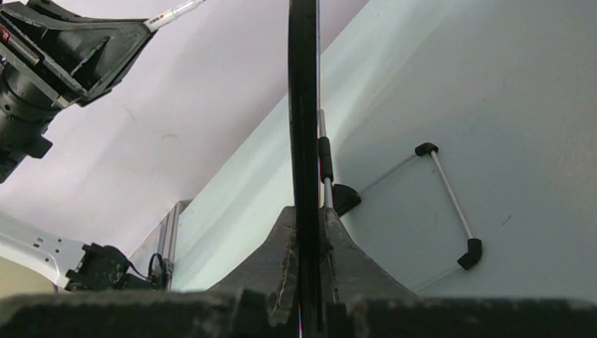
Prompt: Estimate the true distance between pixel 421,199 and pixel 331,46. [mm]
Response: Roughly 542 millimeters.

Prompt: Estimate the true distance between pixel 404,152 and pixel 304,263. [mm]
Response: Roughly 389 millimeters.

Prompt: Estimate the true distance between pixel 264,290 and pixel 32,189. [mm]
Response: Roughly 1065 millimeters.

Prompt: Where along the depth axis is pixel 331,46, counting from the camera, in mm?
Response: I'd estimate 867 millimeters.

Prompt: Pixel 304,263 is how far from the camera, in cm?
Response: It's 9.8 centimeters away.

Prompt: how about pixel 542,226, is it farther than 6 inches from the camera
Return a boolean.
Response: True

